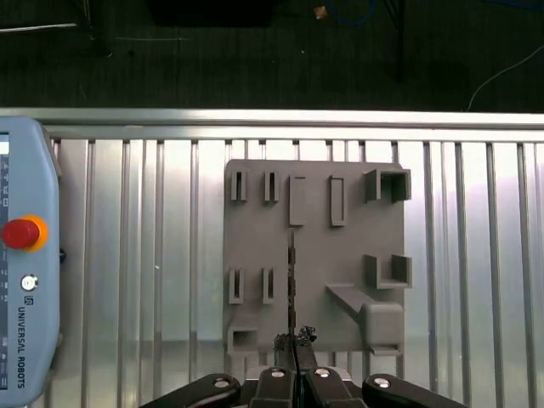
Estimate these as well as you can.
Tell me how far into the scene the teach pendant located at <25, 256> sits, measured from the camera. I need it in centimeters. Roughly 33.5 centimetres
Let me know whether the grey fixture block located at <340, 256> is farther from the camera than 50 centimetres. Nope
How far are the spot at <311, 87> and the teach pendant located at <25, 256> from each other? I need it in centimeters. Roughly 107.0 centimetres
Find the distance between the spot at <301, 252> and the camera. I need it in centimeters. Roughly 38.2 centimetres
Any idea how far the slatted table located at <476, 256> is from the spot at <410, 166>? I need it in centimeters. Roughly 13.3 centimetres
How much distance separates the camera from the slatted table located at <476, 256>? I need it in centimeters. Roughly 39.7 centimetres
Depth of the spot at <526, 280> from the viewer? I need it in centimeters. Roughly 39.8 centimetres
